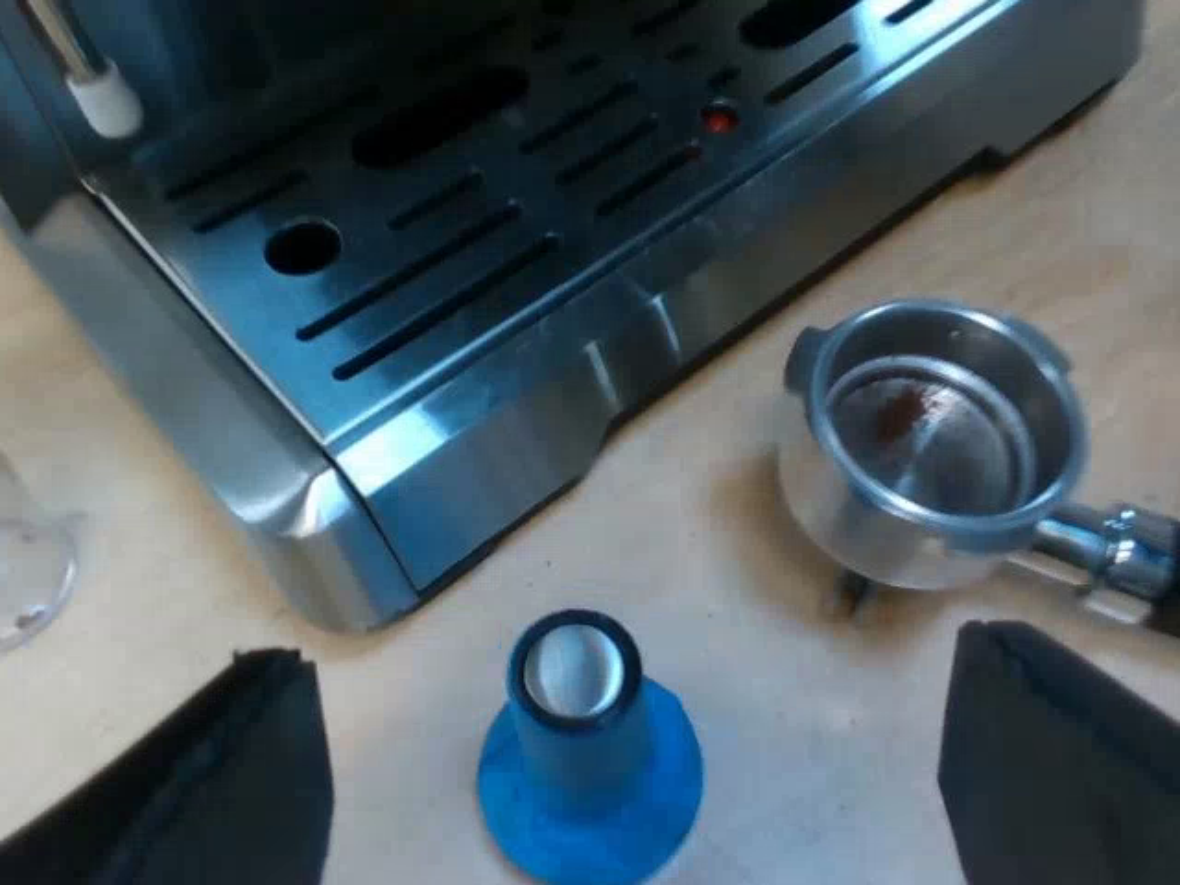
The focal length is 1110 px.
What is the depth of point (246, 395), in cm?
25.6
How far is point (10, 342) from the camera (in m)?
0.339
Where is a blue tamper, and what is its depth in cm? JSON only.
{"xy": [592, 778], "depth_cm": 21.6}
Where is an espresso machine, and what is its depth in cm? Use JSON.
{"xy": [388, 249], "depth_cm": 27.9}
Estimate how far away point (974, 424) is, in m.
0.259
